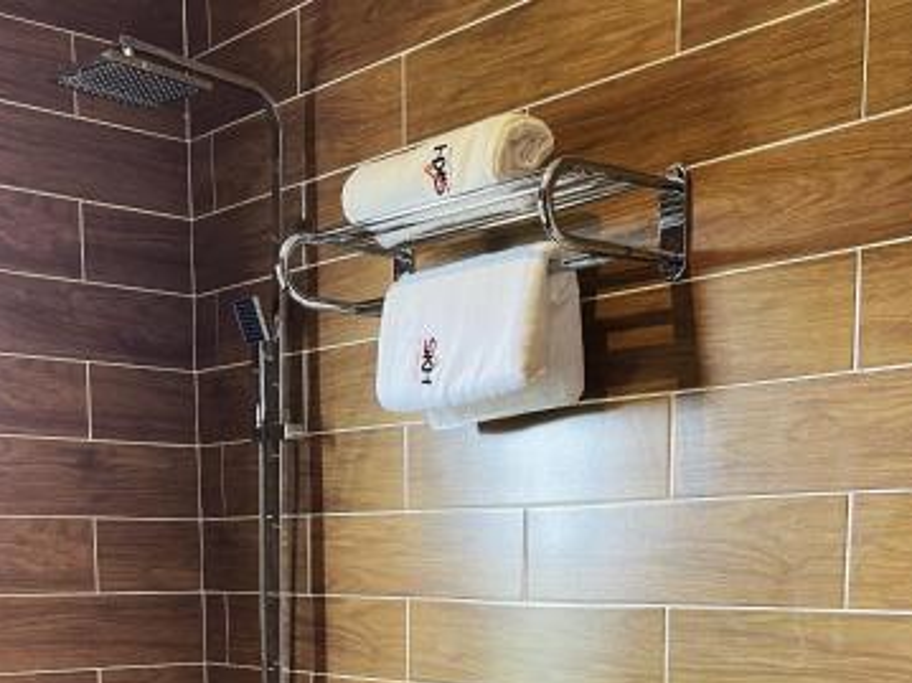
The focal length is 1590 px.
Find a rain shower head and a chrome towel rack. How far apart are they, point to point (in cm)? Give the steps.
Rain shower head: pixel (135, 77), depth ≈ 269.9 cm
Chrome towel rack: pixel (511, 212), depth ≈ 243.6 cm
Gap in the image plane ≈ 66.5 cm
Depth gap = 269.9 - 243.6 = 26.3 cm
Straight-line distance = sqrt(gap in the image plane^2 + depth gap^2) = sqrt(66.5^2 + 26.3^2) = 71.5 cm
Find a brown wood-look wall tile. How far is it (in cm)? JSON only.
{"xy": [692, 552], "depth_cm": 229.6}
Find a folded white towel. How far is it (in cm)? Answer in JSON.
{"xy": [445, 168], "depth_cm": 235.9}
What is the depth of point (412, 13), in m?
2.710
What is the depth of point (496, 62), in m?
2.580
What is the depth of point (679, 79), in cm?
232.3
